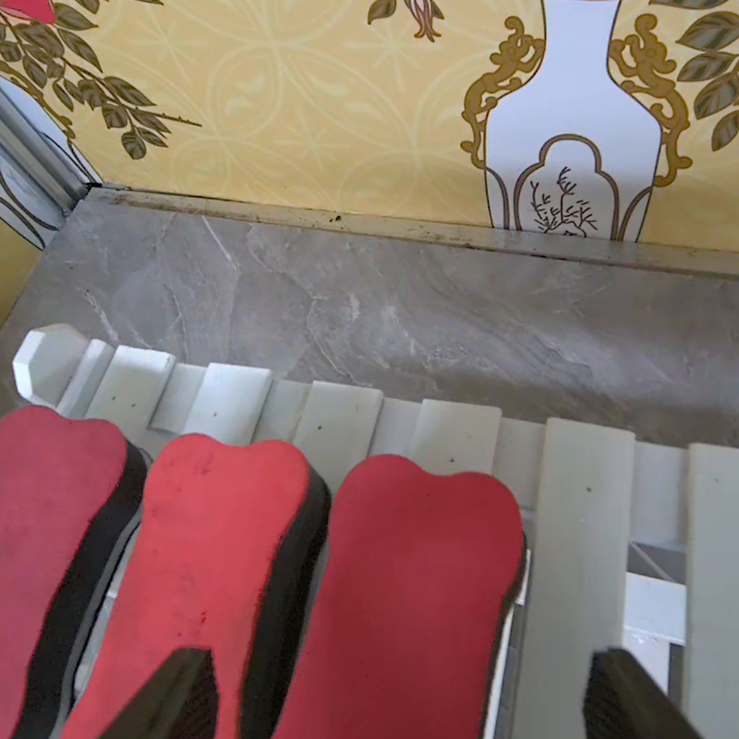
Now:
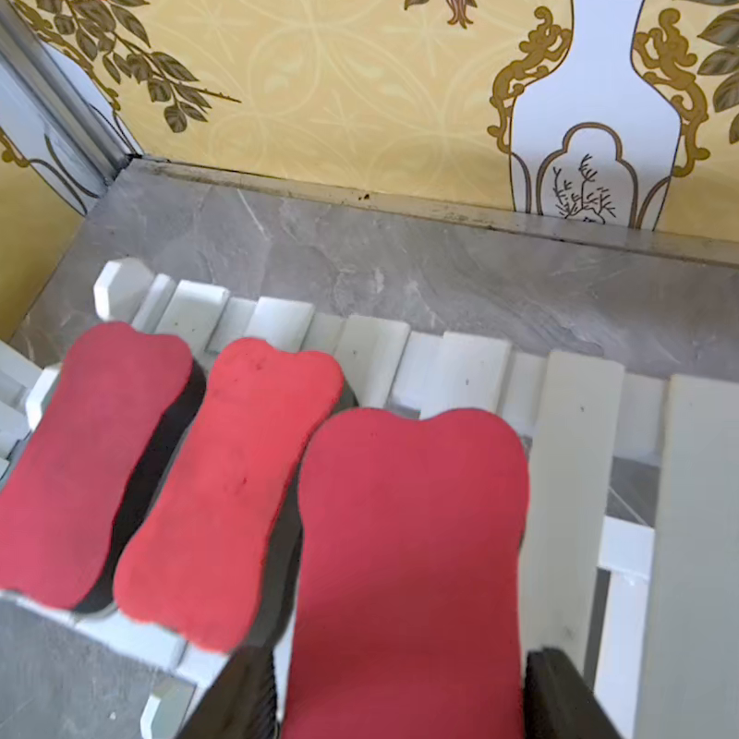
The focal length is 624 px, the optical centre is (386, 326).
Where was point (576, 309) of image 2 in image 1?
[562, 328]
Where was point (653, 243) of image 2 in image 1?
[637, 255]
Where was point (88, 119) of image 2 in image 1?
[41, 149]
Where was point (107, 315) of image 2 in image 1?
[30, 395]
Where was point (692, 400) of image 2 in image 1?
[717, 474]
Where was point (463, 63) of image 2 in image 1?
[432, 77]
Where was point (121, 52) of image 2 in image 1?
[72, 78]
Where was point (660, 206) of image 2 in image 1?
[642, 217]
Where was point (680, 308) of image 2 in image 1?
[668, 323]
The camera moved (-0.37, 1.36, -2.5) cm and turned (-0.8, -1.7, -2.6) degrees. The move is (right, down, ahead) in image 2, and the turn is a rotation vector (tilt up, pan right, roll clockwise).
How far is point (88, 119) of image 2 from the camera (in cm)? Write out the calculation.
Same point in image 1: (41, 149)
Lens distortion: small, but non-square pixels can throw off triangulation
Depth ≈ 66.4 cm
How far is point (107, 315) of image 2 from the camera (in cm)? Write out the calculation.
Same point in image 1: (30, 395)
Lens distortion: small
Without the rotation = (30, 395) rotated by (0.8, 1.7, 2.6) degrees = (52, 370)
Parallax in x = 52 - 107 = -55 px
Pixels from centre = 52 - 386 = -334 px
Depth = (focal length · move right - pixels from centre · move ahead) / parallax = (624 · (-0.37) - (-334) · (-2.5)) / (-55) = (-230.88 - 835) / (-55) = -1065.88 / (-55) = 19.4 cm
